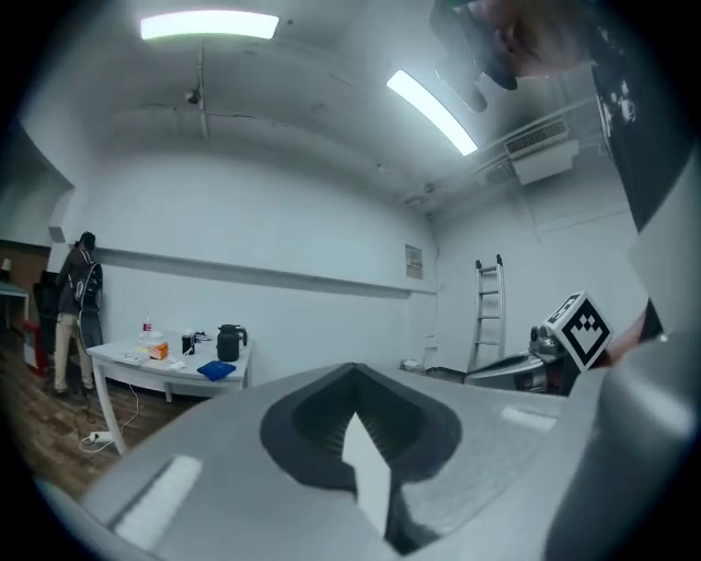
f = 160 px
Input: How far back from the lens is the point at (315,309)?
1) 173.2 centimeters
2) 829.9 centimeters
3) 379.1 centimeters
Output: 1
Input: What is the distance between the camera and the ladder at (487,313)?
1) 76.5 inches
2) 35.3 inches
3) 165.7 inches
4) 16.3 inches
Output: 1
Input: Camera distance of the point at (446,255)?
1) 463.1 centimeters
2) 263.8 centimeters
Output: 2
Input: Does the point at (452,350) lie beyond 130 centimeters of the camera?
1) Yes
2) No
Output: 1
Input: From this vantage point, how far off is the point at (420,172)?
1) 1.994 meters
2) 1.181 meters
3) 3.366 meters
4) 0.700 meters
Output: 1
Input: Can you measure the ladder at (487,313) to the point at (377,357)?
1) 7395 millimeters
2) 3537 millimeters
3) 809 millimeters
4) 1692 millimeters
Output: 4
